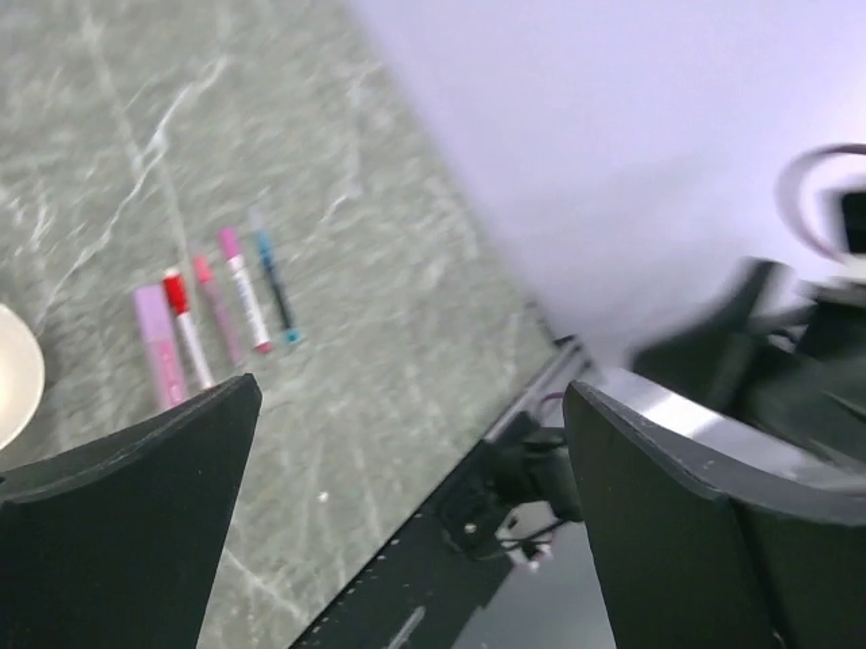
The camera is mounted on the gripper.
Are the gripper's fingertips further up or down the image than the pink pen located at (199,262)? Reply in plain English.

The gripper's fingertips are further down in the image.

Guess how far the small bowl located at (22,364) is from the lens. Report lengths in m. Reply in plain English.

0.325 m from the camera.

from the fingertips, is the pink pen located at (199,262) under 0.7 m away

yes

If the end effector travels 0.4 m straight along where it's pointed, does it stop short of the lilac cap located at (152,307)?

no

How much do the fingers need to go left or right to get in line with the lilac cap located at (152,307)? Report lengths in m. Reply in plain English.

0.227 m left, more or less.

